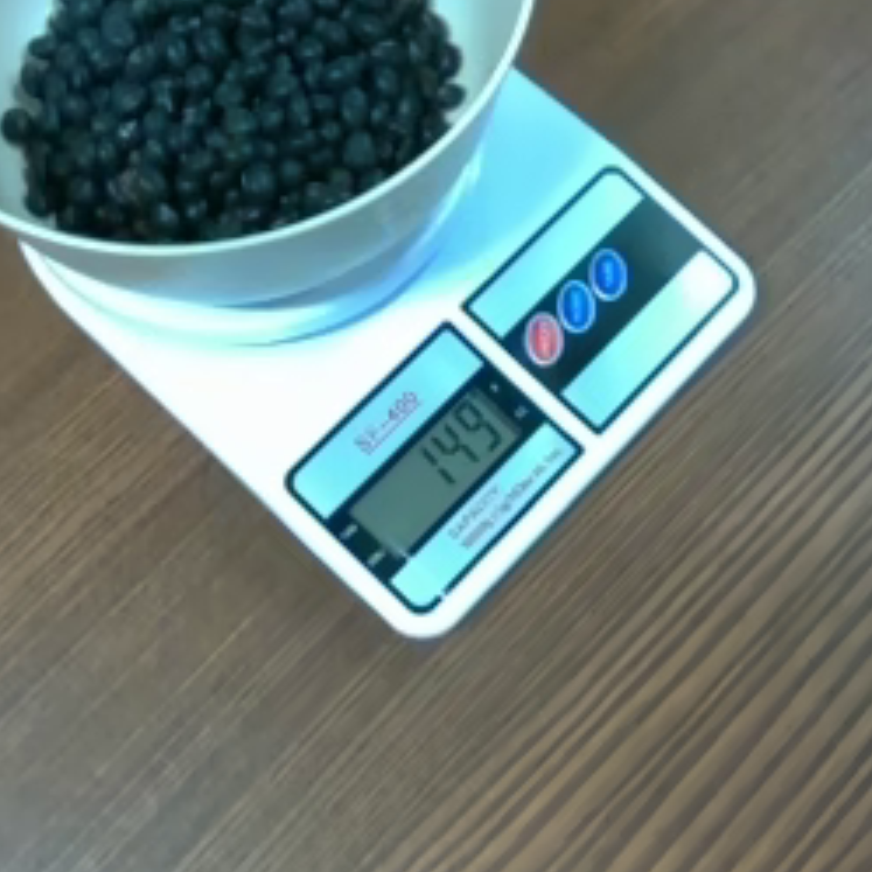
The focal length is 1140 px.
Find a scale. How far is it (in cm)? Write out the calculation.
Pixel: (418, 404)
Edge pixels: (223, 460), (565, 108)
Size in pixels = sqrt((565 - 223)**2 + (460 - 108)**2) = 491 px
Physical size ~ 15.0 cm
Depth = focal length * physical size / size in pixels = 1140 * 15.0 / 491 = 34.8 cm
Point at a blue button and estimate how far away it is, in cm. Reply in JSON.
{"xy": [607, 271], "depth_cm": 34.0}
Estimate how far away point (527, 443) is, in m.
0.33
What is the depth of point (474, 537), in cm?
31.8
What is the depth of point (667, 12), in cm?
39.3
